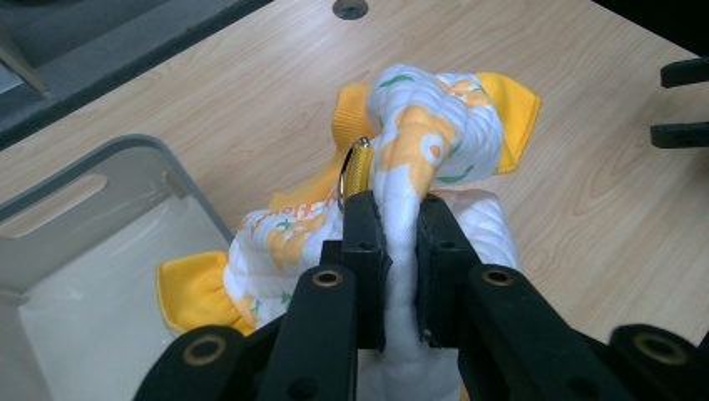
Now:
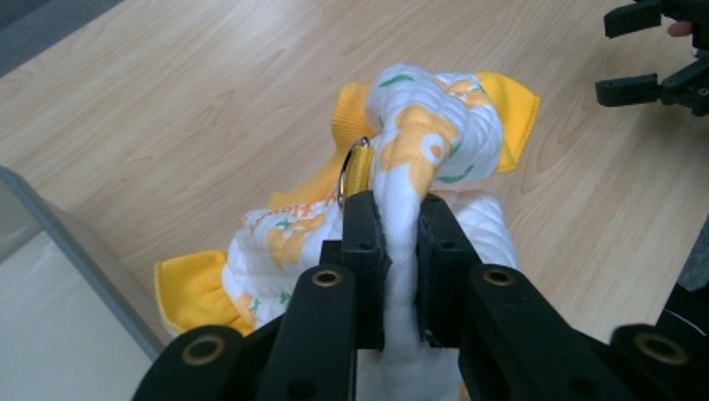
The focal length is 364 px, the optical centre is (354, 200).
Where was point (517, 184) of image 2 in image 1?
[570, 206]
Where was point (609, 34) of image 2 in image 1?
[665, 84]
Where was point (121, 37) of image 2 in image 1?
[233, 50]
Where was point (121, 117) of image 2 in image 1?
[229, 115]
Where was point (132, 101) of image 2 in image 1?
[240, 102]
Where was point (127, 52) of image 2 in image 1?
[238, 62]
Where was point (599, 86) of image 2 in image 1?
[653, 129]
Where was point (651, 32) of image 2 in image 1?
[706, 86]
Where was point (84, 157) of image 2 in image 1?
[198, 145]
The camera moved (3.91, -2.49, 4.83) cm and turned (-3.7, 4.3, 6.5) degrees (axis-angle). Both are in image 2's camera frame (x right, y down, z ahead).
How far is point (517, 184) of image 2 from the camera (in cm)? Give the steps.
In image 1: (570, 206)
Lens distortion: small
Without the rotation = (570, 206) rotated by (3.7, -4.3, -6.5) degrees = (533, 161)
Shift in y = 161 - 184 = -23 px
Pixels from centre = 161 - 200 = -39 px
Depth = (focal length * move down - pixels from centre * move ahead) / shift = (364 * (-2.49) - (-39) * 4.83) / (-23) = (-906.36 - (-188.37)) / (-23) = -717.99 / (-23) = 31.2 cm
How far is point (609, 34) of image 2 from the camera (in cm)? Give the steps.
In image 1: (665, 84)
Lens distortion: small
Without the rotation = (665, 84) rotated by (3.7, -4.3, -6.5) degrees = (612, 33)
Shift in x = 612 - 609 = 3 px, too small to triangulate
Depth ~ 33.6 cm
